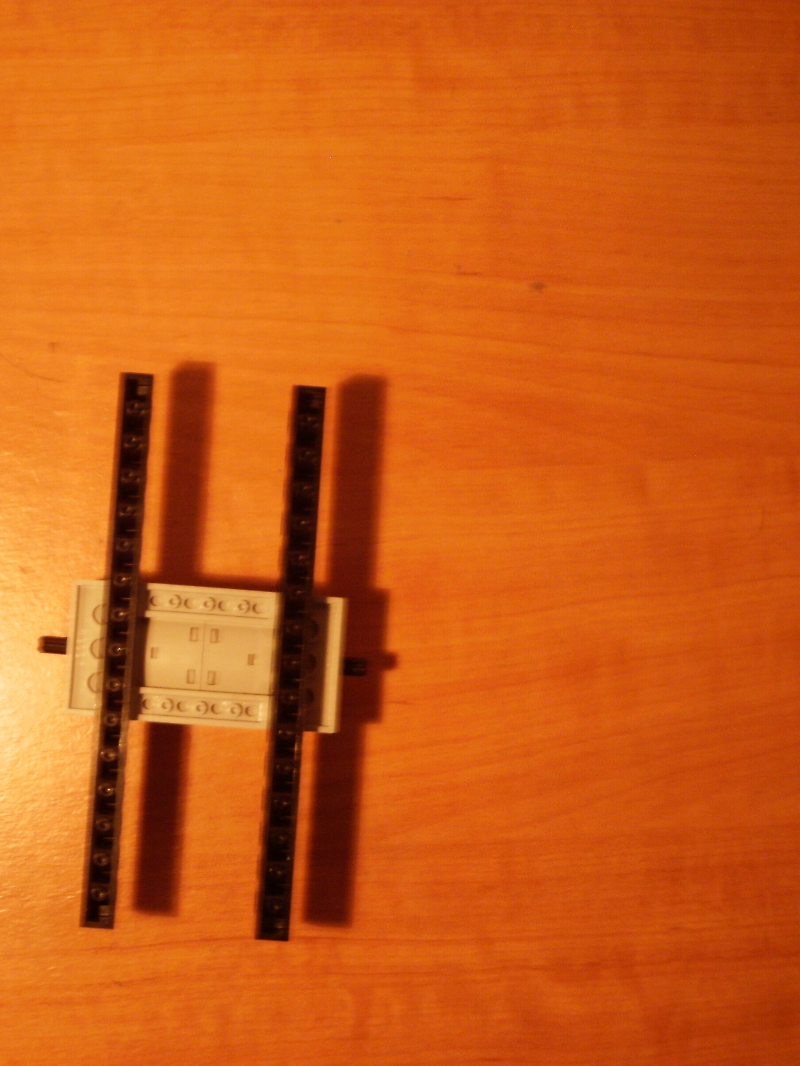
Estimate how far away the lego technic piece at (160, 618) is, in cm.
34.8
